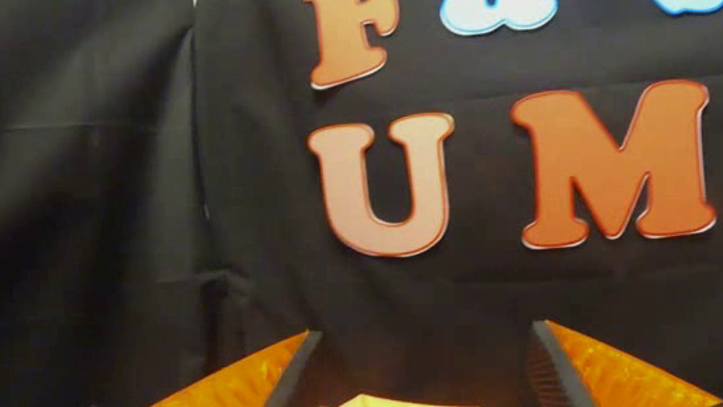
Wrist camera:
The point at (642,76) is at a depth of 635 mm.
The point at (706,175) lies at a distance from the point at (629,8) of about 410 mm.
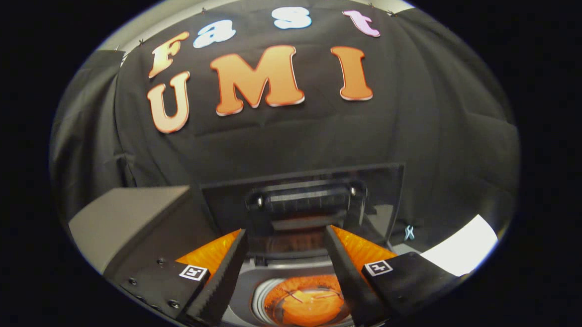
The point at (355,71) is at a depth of 569 mm.
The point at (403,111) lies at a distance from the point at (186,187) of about 941 mm.
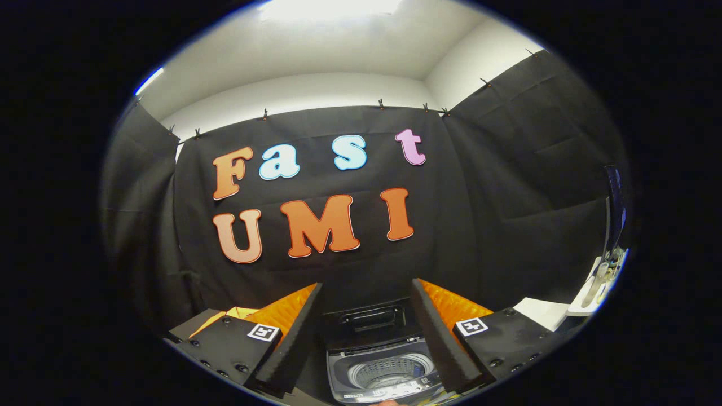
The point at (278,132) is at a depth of 961 mm.
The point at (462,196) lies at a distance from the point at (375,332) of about 1091 mm.
